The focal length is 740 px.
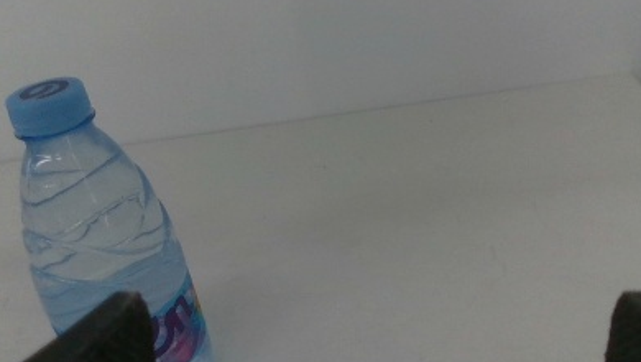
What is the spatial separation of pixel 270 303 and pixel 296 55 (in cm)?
25.6

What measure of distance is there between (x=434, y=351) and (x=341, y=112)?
30.7cm

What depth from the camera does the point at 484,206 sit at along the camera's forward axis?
479 millimetres

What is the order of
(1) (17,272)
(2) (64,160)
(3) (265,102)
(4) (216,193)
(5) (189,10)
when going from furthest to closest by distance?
1. (3) (265,102)
2. (5) (189,10)
3. (4) (216,193)
4. (1) (17,272)
5. (2) (64,160)

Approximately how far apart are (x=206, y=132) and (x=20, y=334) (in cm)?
25.9

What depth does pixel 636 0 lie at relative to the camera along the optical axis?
584 mm

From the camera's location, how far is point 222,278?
453 millimetres

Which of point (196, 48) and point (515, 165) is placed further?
point (196, 48)

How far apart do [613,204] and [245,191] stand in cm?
25.4

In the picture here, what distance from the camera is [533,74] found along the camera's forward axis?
61.7 centimetres

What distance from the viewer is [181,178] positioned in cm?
58.8

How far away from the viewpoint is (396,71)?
0.617 metres

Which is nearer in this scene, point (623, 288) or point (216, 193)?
point (623, 288)

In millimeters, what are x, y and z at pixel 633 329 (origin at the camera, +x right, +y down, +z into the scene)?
(45, 21, 107)

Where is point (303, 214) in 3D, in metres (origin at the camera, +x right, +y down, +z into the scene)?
(-0.012, 0.023, 0.507)

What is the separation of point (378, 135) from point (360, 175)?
0.214 ft

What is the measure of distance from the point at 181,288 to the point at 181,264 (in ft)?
0.038

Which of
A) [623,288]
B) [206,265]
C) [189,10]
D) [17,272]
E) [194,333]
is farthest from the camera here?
[189,10]

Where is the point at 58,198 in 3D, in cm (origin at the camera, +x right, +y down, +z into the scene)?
(-10.9, 0.7, 31.1)

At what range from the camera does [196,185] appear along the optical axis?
571 millimetres

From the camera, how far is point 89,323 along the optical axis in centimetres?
10.4

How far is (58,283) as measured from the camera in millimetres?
323

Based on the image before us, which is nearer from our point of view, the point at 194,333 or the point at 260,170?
the point at 194,333
